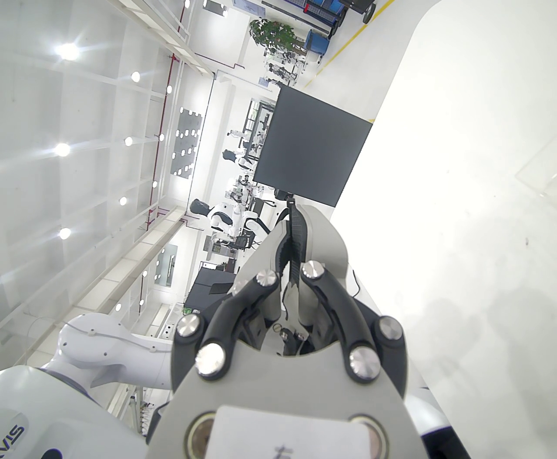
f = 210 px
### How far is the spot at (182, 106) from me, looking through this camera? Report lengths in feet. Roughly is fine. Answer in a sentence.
It's 20 feet away.

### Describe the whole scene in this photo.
A robot gripper points into a large, bright indoor workspace that appears tilted on its side. A mostly bare tabletop fills one side, and a ceiling with round lights fills the other. In the background there are robot arms, a dark flat panel and a leafy green plant.

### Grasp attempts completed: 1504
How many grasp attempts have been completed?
1504 grasp attempts have been completed.

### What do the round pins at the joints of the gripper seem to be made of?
They seem to be made of shiny metal.

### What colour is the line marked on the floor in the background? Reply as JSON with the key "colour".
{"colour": "yellow"}

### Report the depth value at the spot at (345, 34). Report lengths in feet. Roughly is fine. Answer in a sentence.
It's roughly 12 feet from the lens.

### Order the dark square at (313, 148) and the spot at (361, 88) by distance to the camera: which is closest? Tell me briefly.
Closer: the dark square at (313, 148)

